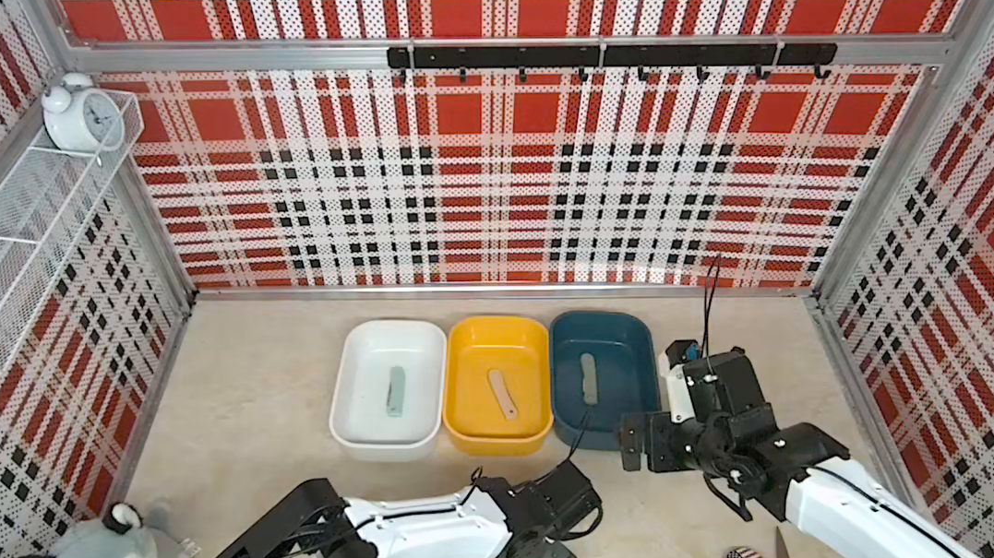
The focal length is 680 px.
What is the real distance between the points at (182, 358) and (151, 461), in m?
0.208
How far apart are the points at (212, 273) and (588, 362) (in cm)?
70.8
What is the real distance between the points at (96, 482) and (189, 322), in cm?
33.7
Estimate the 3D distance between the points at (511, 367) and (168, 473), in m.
0.551
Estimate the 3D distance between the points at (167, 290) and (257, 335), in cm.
20.2
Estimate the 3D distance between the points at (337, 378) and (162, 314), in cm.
41.7
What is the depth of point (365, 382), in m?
1.112
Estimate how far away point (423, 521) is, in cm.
56.8
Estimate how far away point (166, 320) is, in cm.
124.0
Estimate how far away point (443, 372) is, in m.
1.040
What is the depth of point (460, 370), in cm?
111.5
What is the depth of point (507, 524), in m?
0.629
